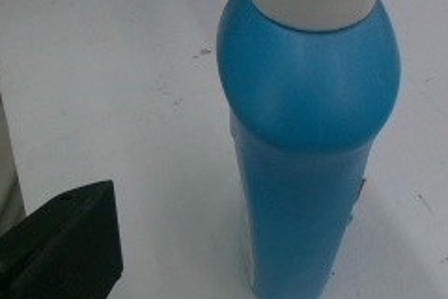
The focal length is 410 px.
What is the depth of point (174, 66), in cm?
33.5
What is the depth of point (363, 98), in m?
0.102
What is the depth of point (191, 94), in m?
0.318
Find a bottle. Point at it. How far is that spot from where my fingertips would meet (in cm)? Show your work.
Where the fingertips would meet: pixel (299, 204), depth ≈ 11.2 cm
Bottle: pixel (308, 60), depth ≈ 9.7 cm
Ahead = object depth - fingertip depth = 9.7 - 11.2 = -1.5 cm
Right of the fingertips ≈ 0.1 cm
Down from the fingertips ≈ -3.5 cm
Straight-line distance = sqrt(ahead^2 + right^2 + down^2) = sqrt((-1.5)^2 + 0.1^2 + (-3.5)^2) = 3.8 cm
